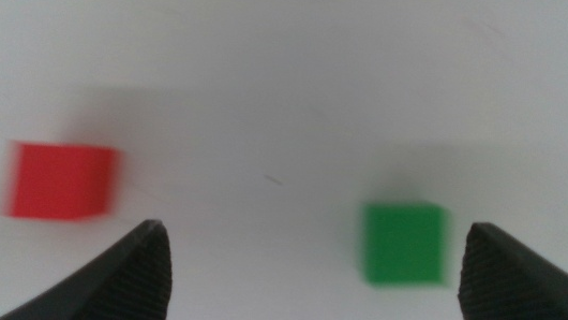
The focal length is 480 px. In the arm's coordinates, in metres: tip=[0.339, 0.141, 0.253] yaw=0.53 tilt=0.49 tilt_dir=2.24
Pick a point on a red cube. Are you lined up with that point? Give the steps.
Red cube: pixel (64, 182)
Spot straight below the gripper: (322, 211)
Gap right in the image ~ -0.151 m
Gap up in the image ~ 0.019 m
Image right, in the arm's axes = (cos(yaw), sin(yaw)) = (cos(0.53), sin(0.53)) = (0.863, 0.506)
Image up, in the arm's axes = (-sin(yaw), cos(yaw)) = (-0.506, 0.863)
Move = gap right * image right + gap up * image up = -0.151 * (0.863, 0.506) + 0.019 * (-0.506, 0.863) = (-0.140, -0.060) m
Goal = tip + move = (0.339, 0.141) + (-0.140, -0.060) = (0.199, 0.081) m
Length of the move = sqrt((-0.140)**2 + (-0.060)**2) = 0.152 m
Lined up (within 0.02 m)? 0.152 >= 0.02, so no
